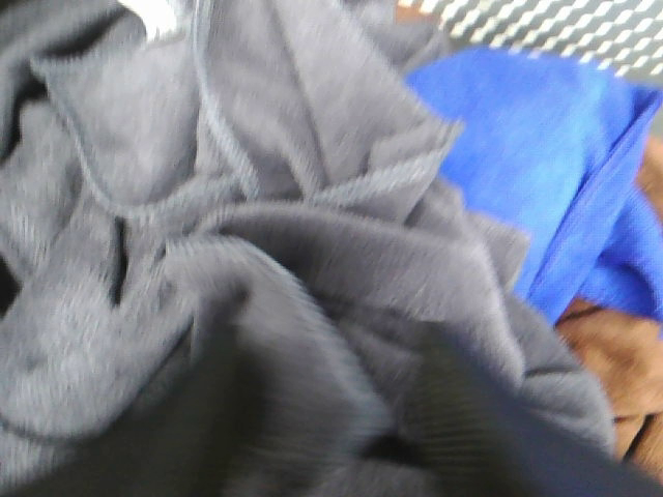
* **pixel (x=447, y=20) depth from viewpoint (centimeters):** 22
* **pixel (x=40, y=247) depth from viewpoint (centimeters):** 16
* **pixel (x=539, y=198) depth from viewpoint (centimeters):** 20
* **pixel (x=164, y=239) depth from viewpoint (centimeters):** 16
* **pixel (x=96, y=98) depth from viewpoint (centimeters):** 17
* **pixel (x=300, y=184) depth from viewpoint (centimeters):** 17
